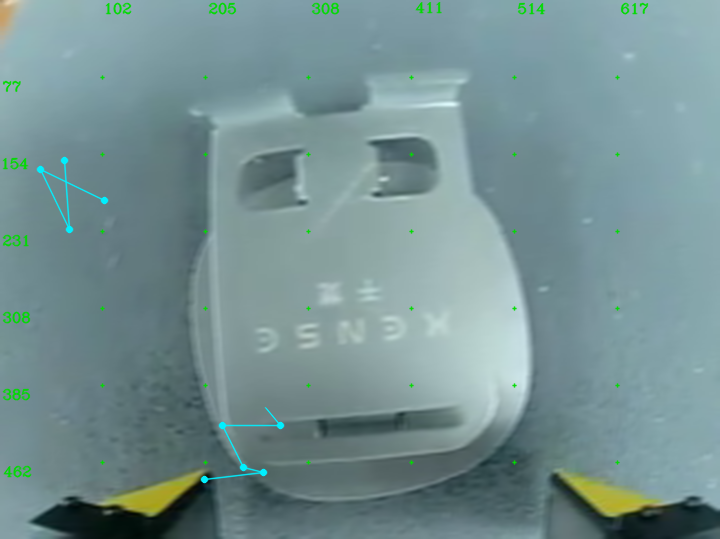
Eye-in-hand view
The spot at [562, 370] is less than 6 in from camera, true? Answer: yes
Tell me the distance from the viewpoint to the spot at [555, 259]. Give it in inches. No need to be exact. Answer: 5
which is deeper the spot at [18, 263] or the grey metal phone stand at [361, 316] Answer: spot at [18, 263]
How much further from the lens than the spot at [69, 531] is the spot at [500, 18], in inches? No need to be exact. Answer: 3
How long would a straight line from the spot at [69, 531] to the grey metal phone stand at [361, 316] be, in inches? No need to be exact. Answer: 3
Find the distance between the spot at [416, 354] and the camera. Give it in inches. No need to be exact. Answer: 4
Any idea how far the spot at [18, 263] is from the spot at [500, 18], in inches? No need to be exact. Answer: 7
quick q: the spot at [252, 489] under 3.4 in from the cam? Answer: no
